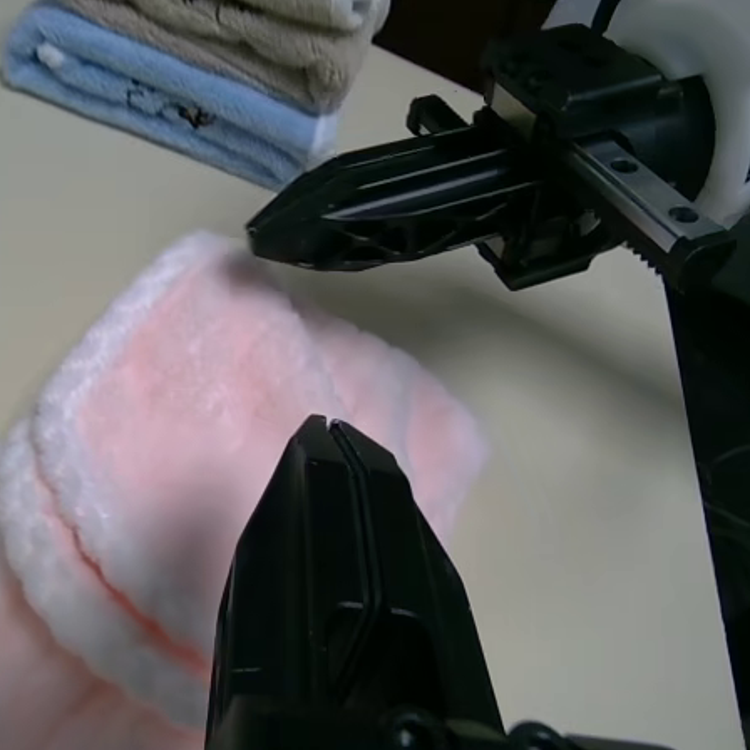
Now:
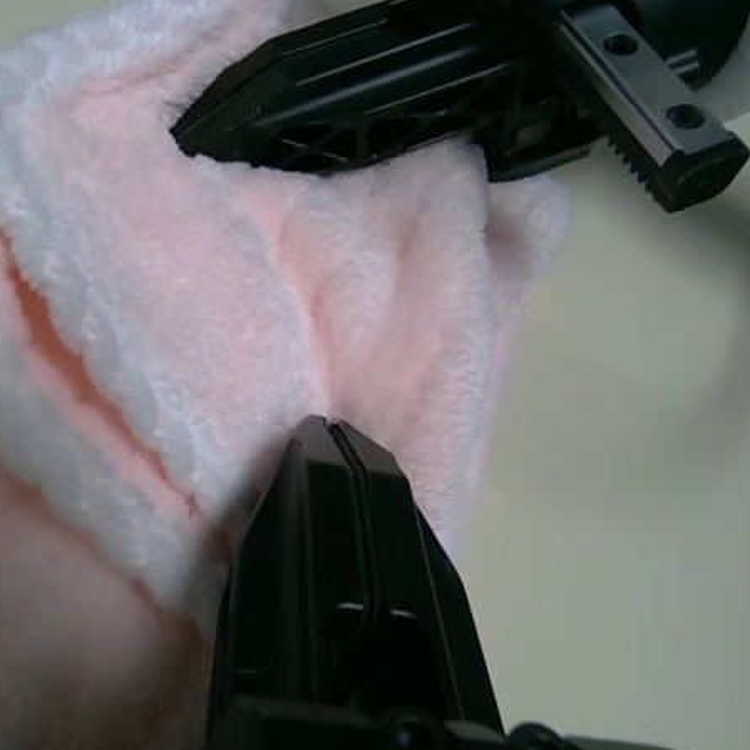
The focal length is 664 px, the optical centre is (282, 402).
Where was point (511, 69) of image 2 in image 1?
moved
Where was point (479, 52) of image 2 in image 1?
moved
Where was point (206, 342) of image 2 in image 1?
hidden
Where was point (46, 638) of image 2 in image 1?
out of view
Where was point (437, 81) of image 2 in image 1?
moved
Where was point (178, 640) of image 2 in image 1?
out of view
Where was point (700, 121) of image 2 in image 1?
moved
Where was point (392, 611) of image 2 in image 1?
on the gripper
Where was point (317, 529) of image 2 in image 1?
on the gripper
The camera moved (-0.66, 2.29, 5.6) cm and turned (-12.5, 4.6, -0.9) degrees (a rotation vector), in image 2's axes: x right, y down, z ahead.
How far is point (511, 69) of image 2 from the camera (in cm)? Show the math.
Same point in image 1: it moved, so can't triangulate
Depth by eye ≈ 15.7 cm
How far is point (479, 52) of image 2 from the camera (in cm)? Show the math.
Same point in image 1: it moved, so can't triangulate
Depth by eye ≈ 15.7 cm
